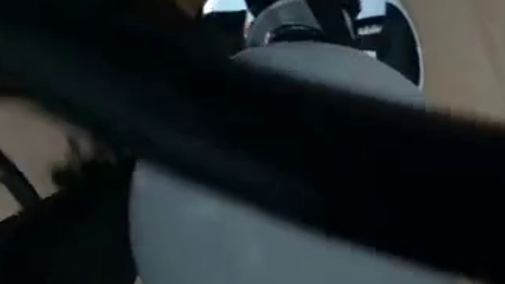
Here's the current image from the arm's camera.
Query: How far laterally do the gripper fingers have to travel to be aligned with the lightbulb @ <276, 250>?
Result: Probably 1.1 centimetres left.
